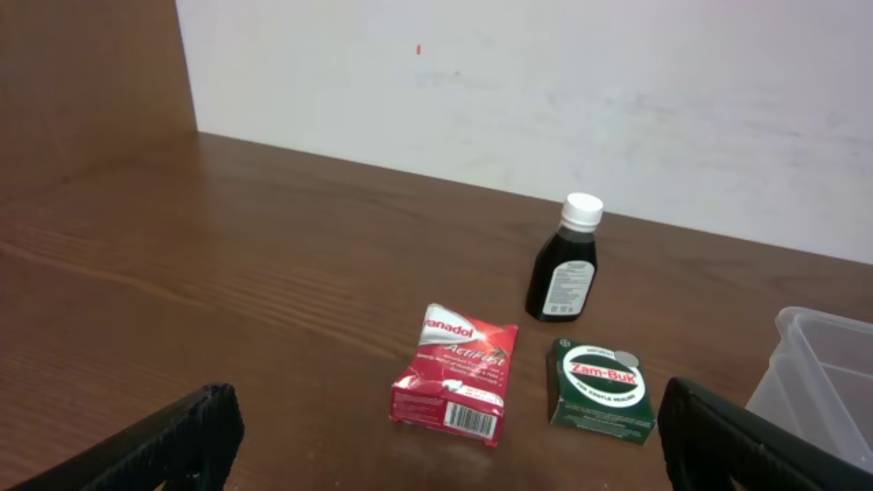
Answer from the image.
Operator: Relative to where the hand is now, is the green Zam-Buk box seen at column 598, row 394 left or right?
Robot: right
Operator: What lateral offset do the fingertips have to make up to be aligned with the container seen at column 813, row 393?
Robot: right by 17.6 centimeters
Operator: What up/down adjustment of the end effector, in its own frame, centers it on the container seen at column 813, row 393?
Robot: down by 8.1 centimeters
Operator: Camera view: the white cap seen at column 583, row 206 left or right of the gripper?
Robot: right
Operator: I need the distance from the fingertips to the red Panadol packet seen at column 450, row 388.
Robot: about 17.9 centimeters
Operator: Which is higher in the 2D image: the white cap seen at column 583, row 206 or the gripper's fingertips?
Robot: the white cap seen at column 583, row 206
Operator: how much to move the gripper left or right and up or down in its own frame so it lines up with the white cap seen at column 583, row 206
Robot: right by 10.8 centimeters, down by 4.8 centimeters
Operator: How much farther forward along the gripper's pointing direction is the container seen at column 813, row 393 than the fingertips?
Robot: about 8.5 centimeters
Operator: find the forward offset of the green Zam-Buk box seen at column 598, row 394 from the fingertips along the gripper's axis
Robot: about 14.5 centimeters
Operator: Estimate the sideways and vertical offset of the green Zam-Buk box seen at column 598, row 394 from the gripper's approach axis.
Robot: right by 10.3 centimeters, down by 14.1 centimeters
